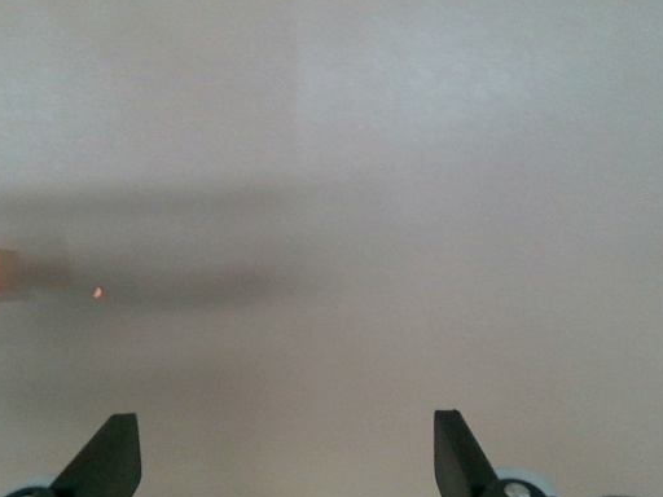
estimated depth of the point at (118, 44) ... 0.547m.
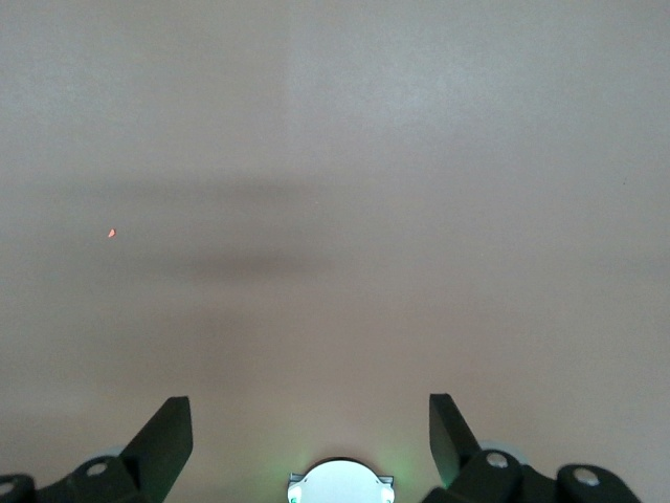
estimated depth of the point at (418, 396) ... 0.678m.
